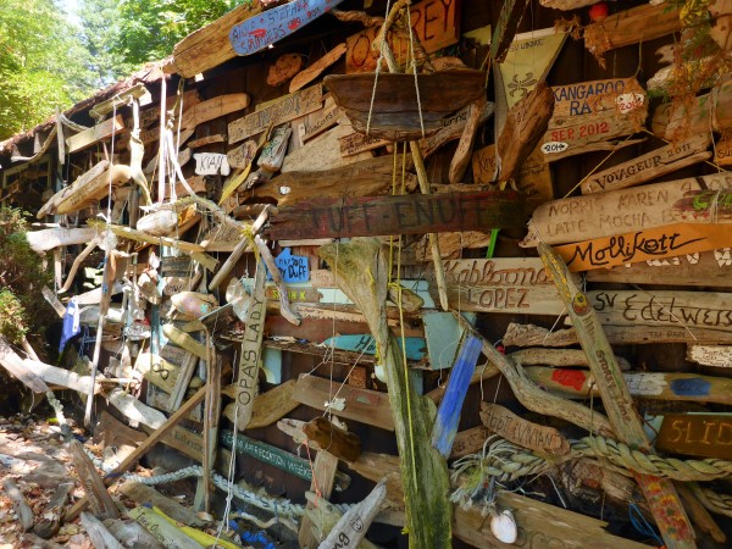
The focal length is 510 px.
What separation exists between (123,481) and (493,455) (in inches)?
173

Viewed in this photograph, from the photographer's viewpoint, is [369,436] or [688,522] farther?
[369,436]

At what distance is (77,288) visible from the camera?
801 cm

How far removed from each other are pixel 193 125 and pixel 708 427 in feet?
17.4

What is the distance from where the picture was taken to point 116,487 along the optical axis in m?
5.42

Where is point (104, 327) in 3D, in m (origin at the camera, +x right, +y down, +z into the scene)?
(-3.54, 0.72, 6.84)

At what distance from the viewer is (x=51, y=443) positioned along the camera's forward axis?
21.8 feet

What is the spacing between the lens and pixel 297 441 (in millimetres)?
4320

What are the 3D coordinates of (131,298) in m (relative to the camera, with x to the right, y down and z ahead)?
(-2.95, 0.30, 6.34)

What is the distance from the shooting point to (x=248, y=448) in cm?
481

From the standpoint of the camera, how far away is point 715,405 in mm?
2426

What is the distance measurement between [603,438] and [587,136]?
1.60 m

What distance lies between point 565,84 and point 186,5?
25.8ft

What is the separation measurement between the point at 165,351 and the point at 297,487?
2551 mm

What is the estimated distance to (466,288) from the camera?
323 cm

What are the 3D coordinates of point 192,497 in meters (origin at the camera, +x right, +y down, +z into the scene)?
(-1.83, 2.35, 5.33)

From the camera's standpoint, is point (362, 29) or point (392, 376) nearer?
point (392, 376)

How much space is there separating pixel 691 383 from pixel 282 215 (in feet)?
7.41

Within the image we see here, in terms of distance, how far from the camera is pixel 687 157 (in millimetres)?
2453

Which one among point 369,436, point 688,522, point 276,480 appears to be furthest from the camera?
point 276,480

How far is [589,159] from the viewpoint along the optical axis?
9.37ft

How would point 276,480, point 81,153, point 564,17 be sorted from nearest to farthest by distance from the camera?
point 564,17 → point 276,480 → point 81,153
